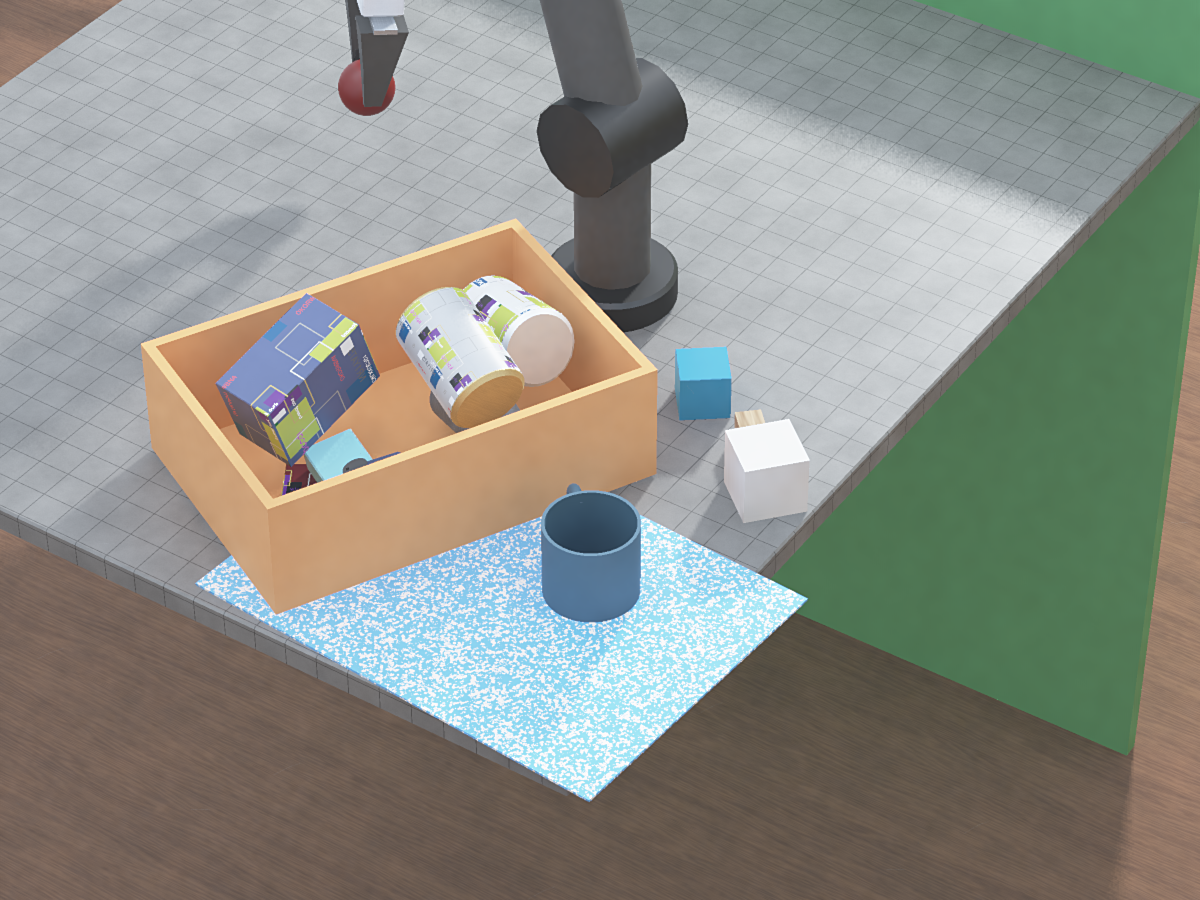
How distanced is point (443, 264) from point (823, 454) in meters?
0.392

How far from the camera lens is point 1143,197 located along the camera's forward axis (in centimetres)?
382.5

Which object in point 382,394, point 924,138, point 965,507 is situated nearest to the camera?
point 382,394

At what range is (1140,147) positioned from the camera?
3644mm

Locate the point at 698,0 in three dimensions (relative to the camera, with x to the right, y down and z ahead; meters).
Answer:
(0.106, -0.482, 3.855)

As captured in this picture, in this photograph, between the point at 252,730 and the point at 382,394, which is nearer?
the point at 382,394

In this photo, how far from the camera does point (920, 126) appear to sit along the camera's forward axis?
12.050 feet

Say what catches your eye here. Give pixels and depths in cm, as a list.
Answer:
- box (298, 379): 313.3 cm
- mug (590, 555): 304.6 cm

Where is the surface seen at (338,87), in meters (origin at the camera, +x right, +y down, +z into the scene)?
(-0.259, -0.358, 3.559)

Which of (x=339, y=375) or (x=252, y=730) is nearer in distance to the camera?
(x=339, y=375)

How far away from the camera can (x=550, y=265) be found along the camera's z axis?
3288mm

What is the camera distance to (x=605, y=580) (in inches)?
120.68

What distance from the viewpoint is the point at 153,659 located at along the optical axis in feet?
14.564

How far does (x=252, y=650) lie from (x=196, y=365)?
49.69 inches

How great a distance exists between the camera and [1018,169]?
3.614m

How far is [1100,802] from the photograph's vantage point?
424.7 centimetres

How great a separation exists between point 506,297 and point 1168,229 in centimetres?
91.1

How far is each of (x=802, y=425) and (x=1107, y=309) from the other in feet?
2.452
